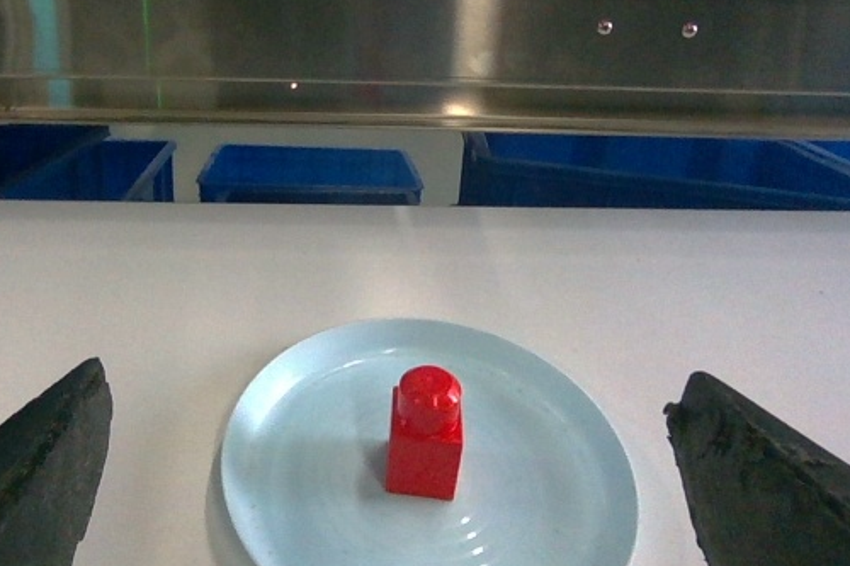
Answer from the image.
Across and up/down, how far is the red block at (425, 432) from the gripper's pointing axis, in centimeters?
Move 3.1 centimeters right and 14.9 centimeters down.
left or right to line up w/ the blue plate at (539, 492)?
Going by the photo, right.
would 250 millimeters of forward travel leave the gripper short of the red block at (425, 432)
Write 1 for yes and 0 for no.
0
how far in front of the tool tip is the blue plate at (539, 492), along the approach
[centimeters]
Close to 13.1 centimeters.
